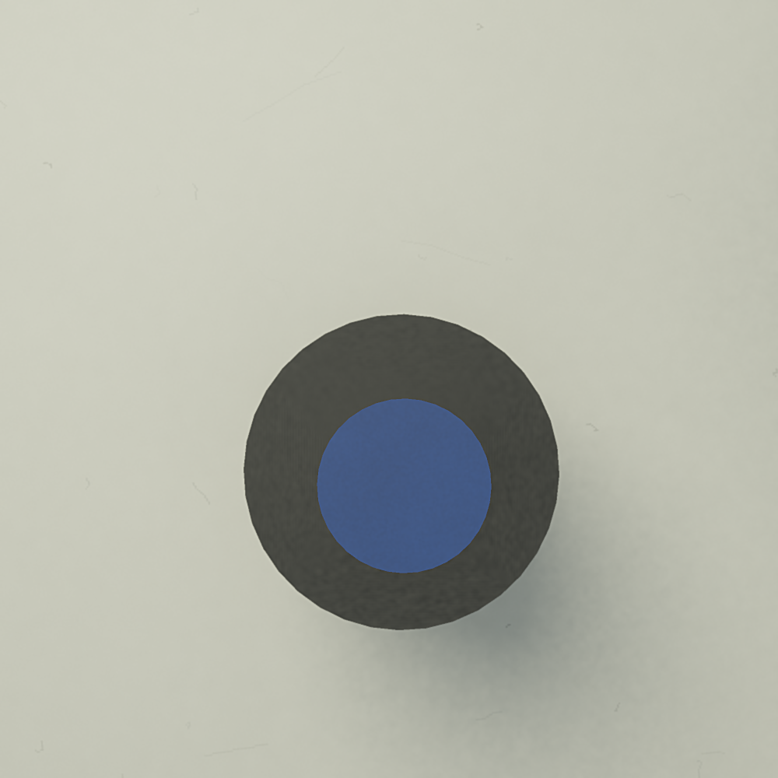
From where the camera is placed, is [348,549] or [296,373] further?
[296,373]

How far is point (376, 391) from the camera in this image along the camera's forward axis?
10.30 inches

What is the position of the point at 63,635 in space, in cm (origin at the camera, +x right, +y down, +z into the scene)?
(-9.9, 7.5, 41.4)

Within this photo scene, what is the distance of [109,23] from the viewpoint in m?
0.418

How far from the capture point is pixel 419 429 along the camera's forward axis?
235 mm

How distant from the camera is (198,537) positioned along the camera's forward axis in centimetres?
41.5

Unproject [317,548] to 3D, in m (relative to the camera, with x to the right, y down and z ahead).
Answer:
(-0.014, 0.032, 0.269)

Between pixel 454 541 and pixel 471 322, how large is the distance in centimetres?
18.8

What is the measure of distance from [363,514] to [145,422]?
19.4cm

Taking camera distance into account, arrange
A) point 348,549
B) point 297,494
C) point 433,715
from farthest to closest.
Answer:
point 433,715
point 297,494
point 348,549

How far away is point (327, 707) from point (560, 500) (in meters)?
0.094

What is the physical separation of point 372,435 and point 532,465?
5.4cm

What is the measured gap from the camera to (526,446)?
276 millimetres

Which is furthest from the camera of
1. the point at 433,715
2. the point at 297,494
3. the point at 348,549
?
the point at 433,715

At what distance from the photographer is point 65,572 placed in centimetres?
41.5

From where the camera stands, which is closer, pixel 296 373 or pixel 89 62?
pixel 296 373

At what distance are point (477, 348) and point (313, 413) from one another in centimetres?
3.9

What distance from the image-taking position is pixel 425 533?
235 millimetres

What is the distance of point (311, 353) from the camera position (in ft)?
0.939

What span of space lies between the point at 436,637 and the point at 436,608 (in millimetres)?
137

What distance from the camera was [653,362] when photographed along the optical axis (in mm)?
416

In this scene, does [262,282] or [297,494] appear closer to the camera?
[297,494]

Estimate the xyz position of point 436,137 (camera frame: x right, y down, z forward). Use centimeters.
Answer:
(1.5, -7.7, 41.7)
